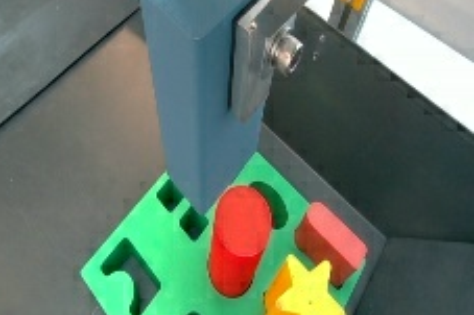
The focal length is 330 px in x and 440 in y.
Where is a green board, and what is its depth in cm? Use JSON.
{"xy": [163, 240], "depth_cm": 37.4}
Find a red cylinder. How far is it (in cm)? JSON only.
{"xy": [243, 222], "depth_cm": 28.1}
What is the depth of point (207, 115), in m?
0.139
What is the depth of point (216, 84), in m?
0.131
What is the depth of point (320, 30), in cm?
40.2
